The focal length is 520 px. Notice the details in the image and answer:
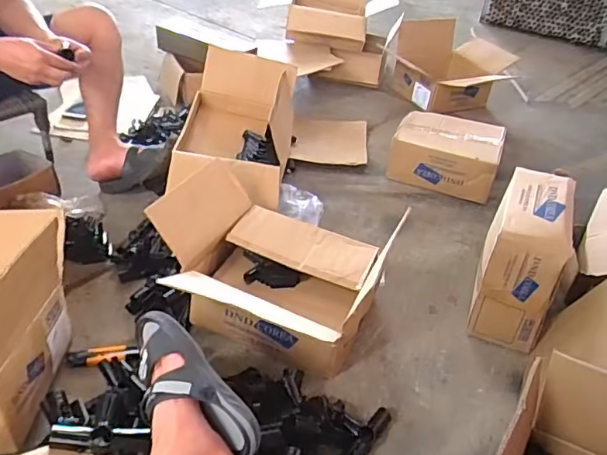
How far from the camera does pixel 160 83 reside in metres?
2.091

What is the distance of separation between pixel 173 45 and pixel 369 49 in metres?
0.842

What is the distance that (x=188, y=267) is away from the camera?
3.395 ft

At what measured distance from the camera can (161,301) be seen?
108.4 centimetres

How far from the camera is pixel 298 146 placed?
175.7cm

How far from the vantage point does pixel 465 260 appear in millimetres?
1376

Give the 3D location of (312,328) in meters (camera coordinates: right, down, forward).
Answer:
(0.016, 0.174, 0.894)

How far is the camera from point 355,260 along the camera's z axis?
112.2cm

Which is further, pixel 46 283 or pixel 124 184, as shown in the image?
pixel 124 184

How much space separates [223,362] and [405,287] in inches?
19.05

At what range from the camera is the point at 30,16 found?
1.442m

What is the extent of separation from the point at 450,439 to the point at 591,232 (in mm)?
780

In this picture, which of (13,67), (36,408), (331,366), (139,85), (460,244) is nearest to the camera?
(36,408)

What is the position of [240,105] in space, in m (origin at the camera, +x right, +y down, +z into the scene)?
(-0.187, -0.370, 1.584)

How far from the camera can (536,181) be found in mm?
1170

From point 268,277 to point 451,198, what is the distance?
774 millimetres

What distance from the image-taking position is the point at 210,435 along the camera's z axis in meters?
0.703

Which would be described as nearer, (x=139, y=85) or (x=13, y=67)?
(x=13, y=67)

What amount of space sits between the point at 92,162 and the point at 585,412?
1.309m

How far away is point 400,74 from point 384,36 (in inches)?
7.93

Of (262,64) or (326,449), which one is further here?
(262,64)

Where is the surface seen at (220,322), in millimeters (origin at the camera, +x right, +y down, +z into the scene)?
(-162, 188, 1035)

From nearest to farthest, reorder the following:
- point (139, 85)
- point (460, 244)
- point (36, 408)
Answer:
point (36, 408) < point (460, 244) < point (139, 85)
